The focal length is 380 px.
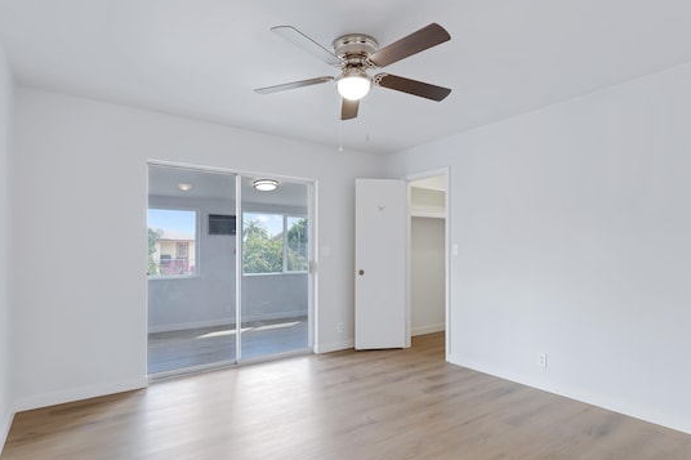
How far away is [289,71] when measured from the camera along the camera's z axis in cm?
283

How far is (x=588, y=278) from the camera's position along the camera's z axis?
11.0 ft

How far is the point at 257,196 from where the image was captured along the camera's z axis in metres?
4.41

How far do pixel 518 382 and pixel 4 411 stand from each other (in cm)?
430

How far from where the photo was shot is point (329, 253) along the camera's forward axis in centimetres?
484

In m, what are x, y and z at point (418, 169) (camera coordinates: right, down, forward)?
(0.92, -0.77, 4.95)

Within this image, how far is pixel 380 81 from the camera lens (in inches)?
97.3

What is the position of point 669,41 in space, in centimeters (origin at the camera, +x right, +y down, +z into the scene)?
(207, -120, 260)

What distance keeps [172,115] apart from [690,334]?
4.66 metres

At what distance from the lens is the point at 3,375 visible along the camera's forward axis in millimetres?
2474

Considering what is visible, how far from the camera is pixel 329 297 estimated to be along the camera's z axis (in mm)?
4808

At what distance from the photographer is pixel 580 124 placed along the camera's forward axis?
136 inches

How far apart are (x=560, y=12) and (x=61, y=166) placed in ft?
12.4

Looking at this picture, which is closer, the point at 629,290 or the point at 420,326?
the point at 629,290

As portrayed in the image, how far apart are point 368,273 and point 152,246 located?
259 centimetres

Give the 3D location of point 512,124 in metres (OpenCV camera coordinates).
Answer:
(1.67, -1.06, 3.96)

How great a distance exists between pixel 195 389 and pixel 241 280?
125 centimetres

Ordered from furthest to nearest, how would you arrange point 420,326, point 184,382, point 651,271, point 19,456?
point 420,326
point 184,382
point 651,271
point 19,456

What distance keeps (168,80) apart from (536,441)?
12.4ft

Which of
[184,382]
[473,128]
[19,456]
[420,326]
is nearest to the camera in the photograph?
[19,456]

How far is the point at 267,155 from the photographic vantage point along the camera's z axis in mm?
4372

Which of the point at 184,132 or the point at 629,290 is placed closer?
the point at 629,290
